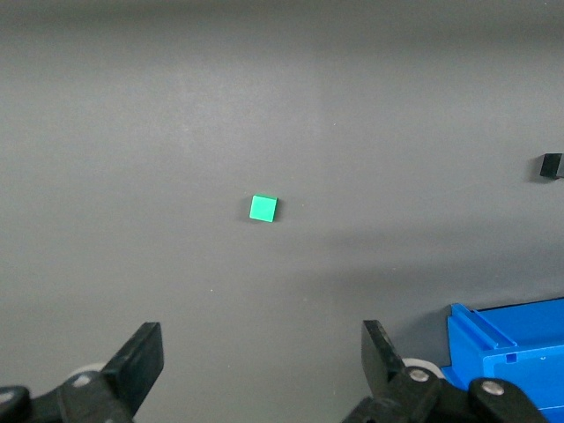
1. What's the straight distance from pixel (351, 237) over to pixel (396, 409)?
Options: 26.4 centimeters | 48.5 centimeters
48.5 centimeters
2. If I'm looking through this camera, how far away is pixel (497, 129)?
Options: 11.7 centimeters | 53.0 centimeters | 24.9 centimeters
53.0 centimeters
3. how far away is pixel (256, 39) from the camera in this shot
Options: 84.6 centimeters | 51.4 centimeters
51.4 centimeters
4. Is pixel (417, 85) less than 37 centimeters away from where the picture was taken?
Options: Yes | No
No
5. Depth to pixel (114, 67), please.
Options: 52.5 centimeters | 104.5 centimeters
52.5 centimeters
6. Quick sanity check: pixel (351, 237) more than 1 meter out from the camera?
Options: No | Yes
No
